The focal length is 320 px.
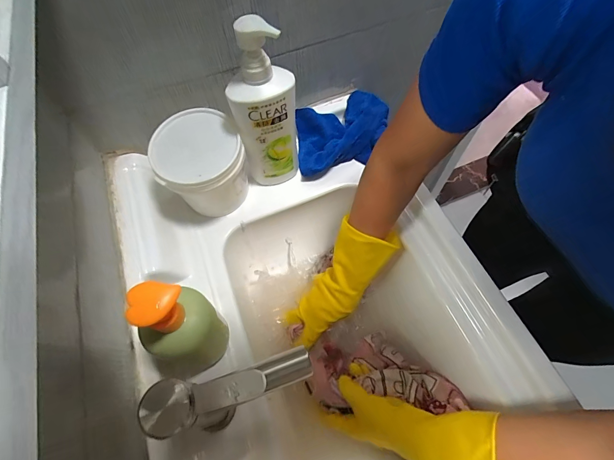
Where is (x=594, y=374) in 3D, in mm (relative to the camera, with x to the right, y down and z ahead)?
(498, 250, 562)

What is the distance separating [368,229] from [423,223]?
104 millimetres

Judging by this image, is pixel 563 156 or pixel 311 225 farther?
pixel 311 225

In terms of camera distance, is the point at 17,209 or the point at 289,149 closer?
the point at 17,209

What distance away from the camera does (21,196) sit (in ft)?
0.416

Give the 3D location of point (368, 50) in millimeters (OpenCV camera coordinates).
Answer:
(103, -304, 533)

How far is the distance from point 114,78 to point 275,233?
32.4cm

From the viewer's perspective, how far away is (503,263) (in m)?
0.631

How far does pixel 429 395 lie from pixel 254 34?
496mm

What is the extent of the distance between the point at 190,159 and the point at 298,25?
0.807ft

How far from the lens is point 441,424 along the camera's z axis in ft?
1.184

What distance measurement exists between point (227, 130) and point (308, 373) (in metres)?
0.327

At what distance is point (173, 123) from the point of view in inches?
17.41

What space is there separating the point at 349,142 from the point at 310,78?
13.6 cm

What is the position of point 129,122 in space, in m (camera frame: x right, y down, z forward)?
(-0.270, -0.163, 0.472)

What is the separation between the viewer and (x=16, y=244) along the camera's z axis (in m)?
0.114

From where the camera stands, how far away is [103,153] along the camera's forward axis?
494 mm

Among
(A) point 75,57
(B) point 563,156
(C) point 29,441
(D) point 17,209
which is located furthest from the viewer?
(A) point 75,57

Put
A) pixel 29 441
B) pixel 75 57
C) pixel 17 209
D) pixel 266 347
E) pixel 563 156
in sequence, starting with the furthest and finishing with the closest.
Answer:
pixel 266 347 → pixel 75 57 → pixel 563 156 → pixel 17 209 → pixel 29 441

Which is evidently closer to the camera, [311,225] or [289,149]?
[289,149]

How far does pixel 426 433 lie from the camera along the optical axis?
1.192ft

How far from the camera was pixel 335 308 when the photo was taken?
0.496 meters

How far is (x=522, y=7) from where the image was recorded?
0.194m
